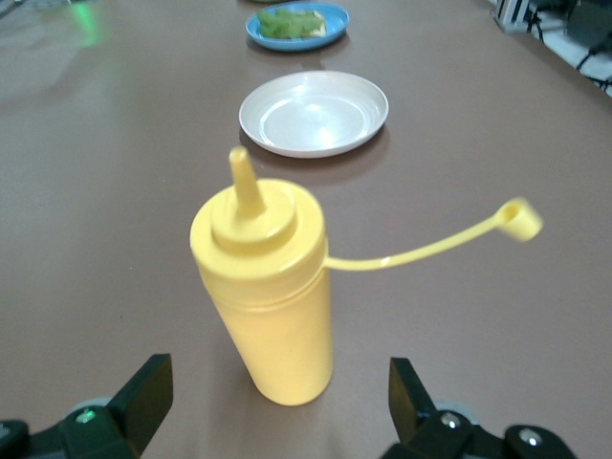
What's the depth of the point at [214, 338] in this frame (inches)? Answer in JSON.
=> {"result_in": 12.0}
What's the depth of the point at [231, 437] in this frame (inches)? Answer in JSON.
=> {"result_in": 10.0}
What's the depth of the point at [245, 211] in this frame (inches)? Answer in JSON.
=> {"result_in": 5.9}
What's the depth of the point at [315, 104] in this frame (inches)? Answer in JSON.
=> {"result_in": 20.7}
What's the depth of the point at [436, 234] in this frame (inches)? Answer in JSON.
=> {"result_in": 14.2}
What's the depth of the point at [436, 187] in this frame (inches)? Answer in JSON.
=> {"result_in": 15.9}
